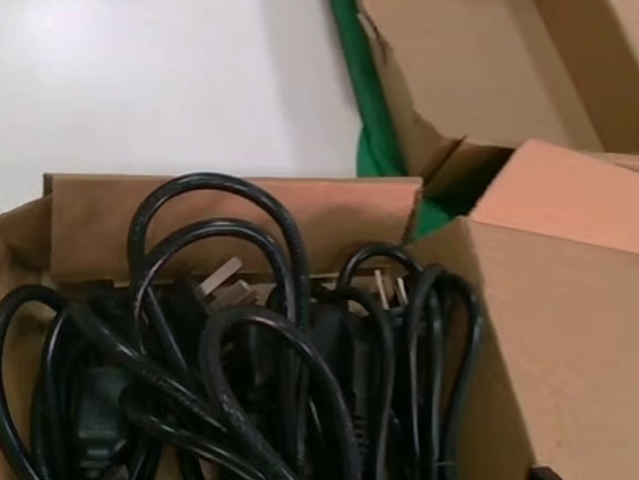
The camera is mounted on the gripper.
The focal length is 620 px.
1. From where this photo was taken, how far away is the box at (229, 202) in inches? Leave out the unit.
10.4
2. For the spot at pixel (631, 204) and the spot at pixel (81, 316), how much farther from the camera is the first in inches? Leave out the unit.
6.5
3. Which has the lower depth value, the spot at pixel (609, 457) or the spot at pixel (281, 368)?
spot at pixel (281, 368)
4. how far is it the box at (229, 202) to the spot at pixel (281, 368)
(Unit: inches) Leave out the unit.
3.0
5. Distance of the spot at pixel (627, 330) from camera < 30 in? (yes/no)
Yes
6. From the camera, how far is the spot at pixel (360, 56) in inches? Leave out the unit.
15.8
